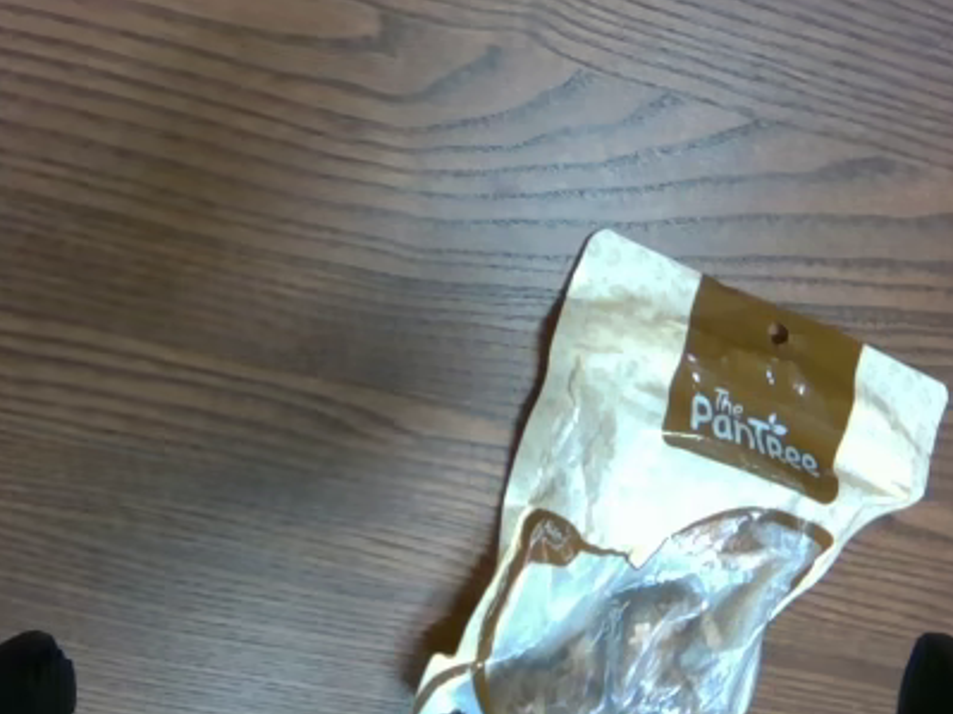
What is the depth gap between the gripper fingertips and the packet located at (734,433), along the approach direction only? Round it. 17 cm.
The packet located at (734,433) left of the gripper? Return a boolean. False
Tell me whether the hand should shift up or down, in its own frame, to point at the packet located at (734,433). Down.
